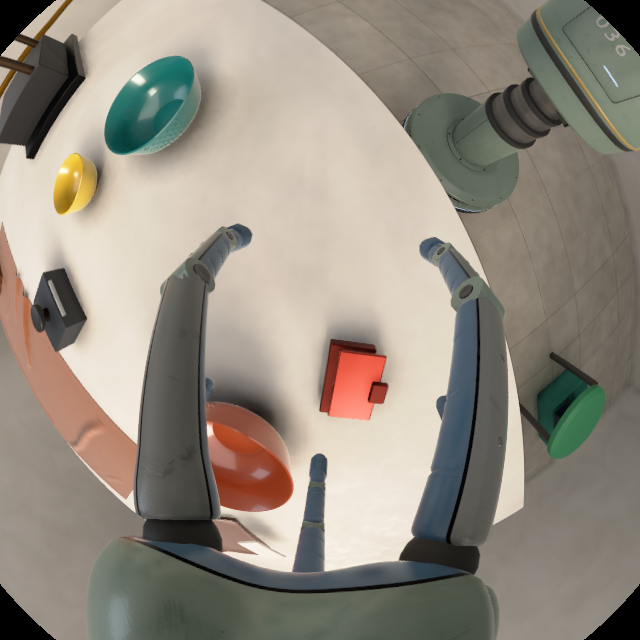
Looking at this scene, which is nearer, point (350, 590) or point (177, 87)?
point (350, 590)

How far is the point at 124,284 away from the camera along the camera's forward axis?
0.27 metres

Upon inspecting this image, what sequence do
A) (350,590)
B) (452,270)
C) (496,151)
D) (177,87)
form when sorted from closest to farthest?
(350,590) → (452,270) → (177,87) → (496,151)

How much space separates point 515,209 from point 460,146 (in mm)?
569

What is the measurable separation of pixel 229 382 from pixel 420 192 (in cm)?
31.2

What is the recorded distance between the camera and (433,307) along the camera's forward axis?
0.25 metres

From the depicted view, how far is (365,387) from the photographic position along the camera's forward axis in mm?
259

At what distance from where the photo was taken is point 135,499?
2.6 centimetres

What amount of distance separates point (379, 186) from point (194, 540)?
0.890 ft

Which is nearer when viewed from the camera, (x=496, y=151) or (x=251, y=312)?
(x=251, y=312)

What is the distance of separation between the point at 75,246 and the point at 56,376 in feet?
1.15

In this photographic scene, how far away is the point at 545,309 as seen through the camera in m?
0.95

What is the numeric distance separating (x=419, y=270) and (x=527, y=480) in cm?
256.8

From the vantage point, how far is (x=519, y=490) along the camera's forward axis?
1.188ft

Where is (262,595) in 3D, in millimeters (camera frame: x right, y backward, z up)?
(-7, -17, -36)

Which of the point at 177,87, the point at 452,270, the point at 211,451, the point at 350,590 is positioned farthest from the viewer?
the point at 211,451

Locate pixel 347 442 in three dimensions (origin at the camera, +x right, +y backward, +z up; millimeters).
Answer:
(38, -314, -168)

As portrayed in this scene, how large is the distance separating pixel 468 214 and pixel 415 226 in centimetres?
90.2

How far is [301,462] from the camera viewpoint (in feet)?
1.09

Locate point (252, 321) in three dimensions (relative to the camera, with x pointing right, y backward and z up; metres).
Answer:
(-0.075, -0.270, -0.002)

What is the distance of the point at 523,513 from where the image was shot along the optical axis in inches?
44.42

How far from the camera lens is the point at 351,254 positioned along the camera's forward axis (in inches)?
9.60

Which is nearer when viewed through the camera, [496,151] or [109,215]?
[109,215]
